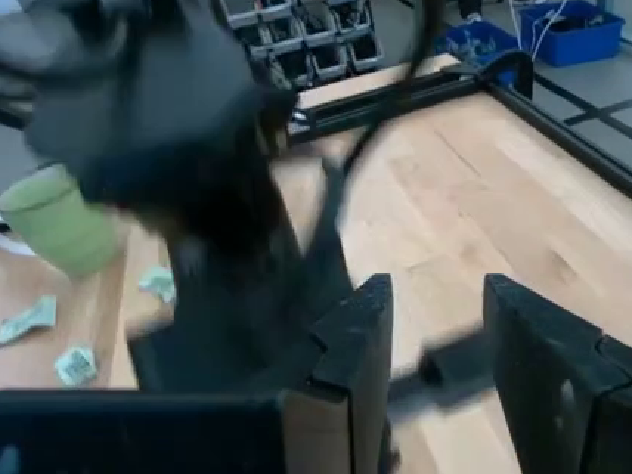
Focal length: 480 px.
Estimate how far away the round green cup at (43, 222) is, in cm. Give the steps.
Physical size ≈ 11.8 cm
Opposite edges: (10, 188), (92, 272)
Size in the image = √((92 - 10)² + (272 - 188)²) = 117 px
Distance = focal length × physical size / size in the image = 480 × 11.8 / 117 = 48.4 cm
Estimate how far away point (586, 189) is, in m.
0.53
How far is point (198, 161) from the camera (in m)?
0.14
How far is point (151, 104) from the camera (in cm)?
13.7
